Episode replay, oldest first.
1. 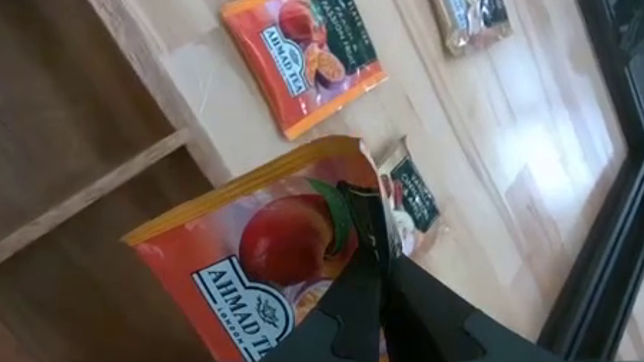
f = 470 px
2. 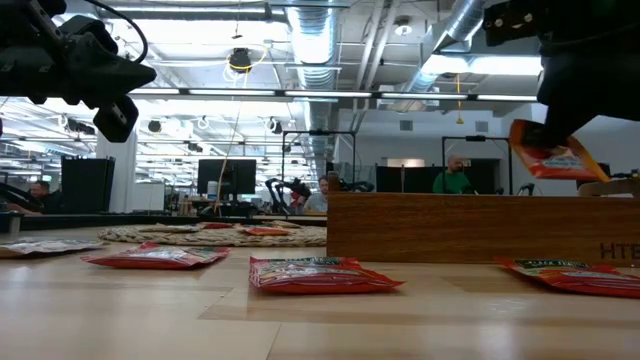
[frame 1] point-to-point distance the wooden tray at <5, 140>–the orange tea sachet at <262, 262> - 102 millimetres
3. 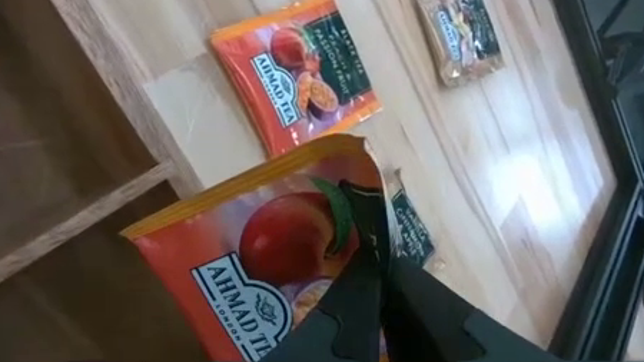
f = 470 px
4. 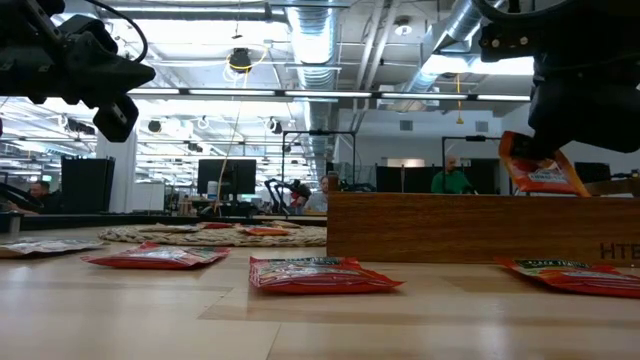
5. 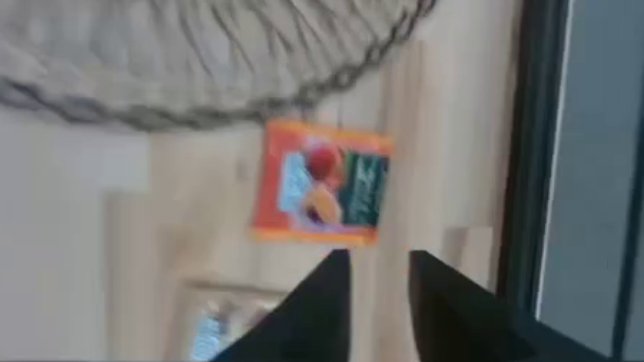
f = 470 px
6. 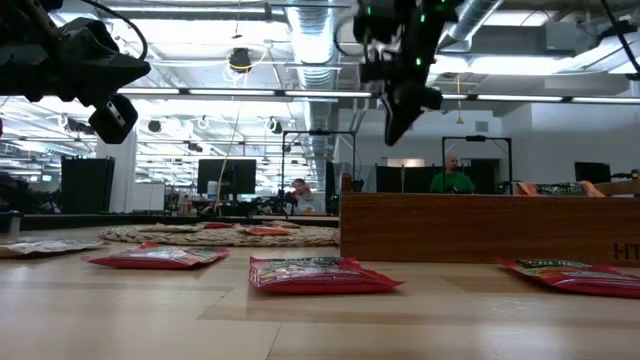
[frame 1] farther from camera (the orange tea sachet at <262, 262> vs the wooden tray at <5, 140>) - The wooden tray
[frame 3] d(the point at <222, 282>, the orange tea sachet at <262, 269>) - 10 millimetres
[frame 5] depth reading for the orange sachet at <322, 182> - 257 millimetres
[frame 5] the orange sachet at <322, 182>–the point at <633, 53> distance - 1604 millimetres
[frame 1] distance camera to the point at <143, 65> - 132 millimetres
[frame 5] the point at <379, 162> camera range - 267 millimetres
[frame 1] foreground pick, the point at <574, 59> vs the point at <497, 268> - The point at <497, 268>
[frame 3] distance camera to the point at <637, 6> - 3456 millimetres
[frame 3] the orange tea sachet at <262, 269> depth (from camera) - 104 millimetres
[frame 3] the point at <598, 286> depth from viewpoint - 373 millimetres
